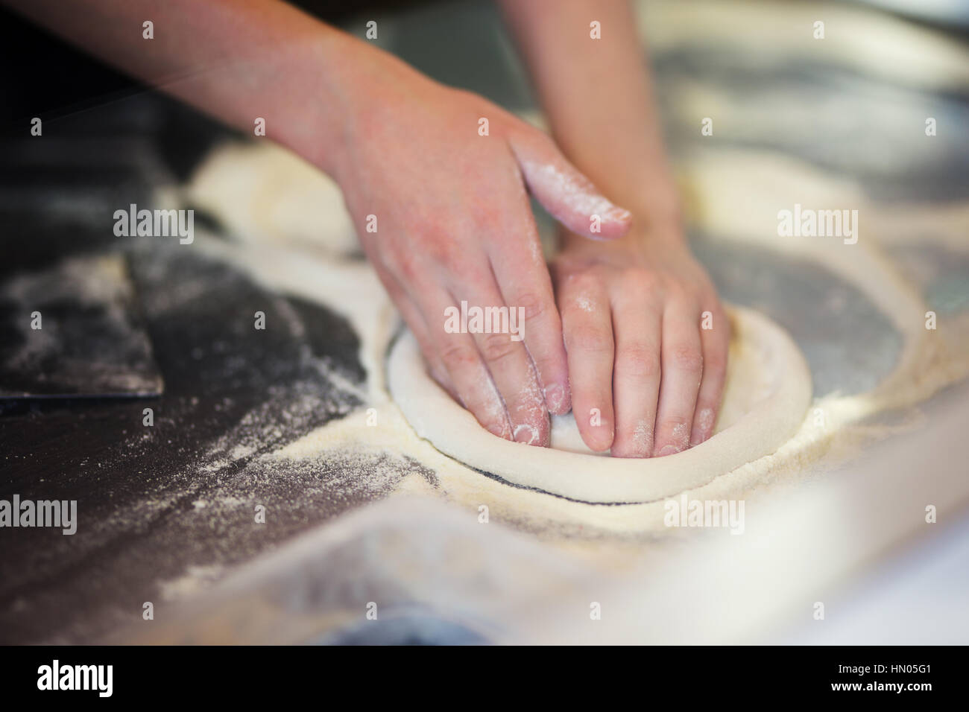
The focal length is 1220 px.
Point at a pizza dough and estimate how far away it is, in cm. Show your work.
Pixel: (611, 479)
Endpoints: (420, 435), (806, 409)
Size in the image = √((806 − 420)² + (435 − 409)²) = 387 px
True size ≈ 18.5 cm
Depth = focal length × true size / size in the image = 1220 × 18.5 / 387 = 58.3 cm
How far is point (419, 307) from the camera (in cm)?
61.7
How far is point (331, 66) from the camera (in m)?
0.628
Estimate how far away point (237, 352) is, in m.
0.652
